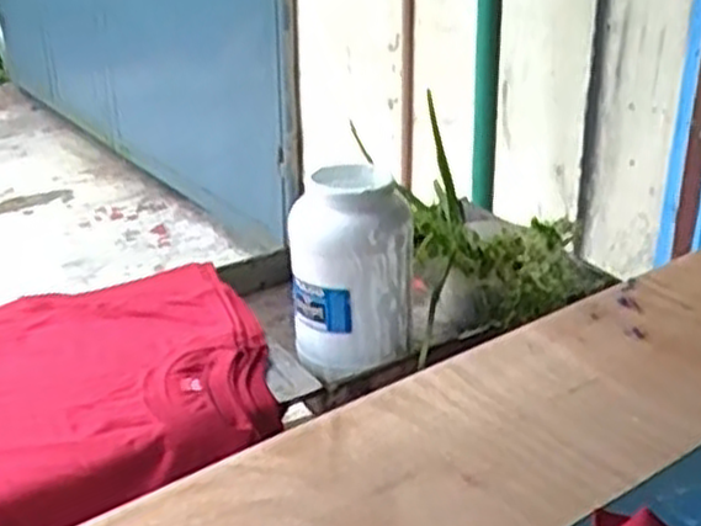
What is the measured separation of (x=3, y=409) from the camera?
104.8cm

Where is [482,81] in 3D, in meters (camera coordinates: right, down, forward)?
(0.274, -0.377, 1.920)

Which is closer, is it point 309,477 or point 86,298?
point 309,477

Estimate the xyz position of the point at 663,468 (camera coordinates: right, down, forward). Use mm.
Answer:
(299, 196, 879)

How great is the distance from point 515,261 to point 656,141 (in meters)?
0.757

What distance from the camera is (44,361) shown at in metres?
1.138

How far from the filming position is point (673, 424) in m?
0.950

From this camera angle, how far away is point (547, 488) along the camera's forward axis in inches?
33.62

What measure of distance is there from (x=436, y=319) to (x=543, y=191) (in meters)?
0.948

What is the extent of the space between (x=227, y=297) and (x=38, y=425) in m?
0.332

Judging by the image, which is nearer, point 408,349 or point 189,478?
point 189,478

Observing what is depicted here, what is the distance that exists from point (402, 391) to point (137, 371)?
324 mm

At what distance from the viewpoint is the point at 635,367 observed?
3.439 ft

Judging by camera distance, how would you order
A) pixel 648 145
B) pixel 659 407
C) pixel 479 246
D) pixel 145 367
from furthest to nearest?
pixel 648 145 → pixel 479 246 → pixel 145 367 → pixel 659 407

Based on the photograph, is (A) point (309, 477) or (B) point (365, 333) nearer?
(A) point (309, 477)

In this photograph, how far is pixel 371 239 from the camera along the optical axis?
109.5cm

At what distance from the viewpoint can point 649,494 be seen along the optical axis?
2.763 ft

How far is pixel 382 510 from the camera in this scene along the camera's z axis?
2.773ft

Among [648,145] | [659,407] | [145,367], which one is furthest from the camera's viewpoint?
[648,145]

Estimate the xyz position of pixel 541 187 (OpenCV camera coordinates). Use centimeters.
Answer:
(43.9, -17.3, 212.0)

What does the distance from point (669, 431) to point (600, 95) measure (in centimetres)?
114.7

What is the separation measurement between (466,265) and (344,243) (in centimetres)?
22.1

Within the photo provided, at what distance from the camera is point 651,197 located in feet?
6.081
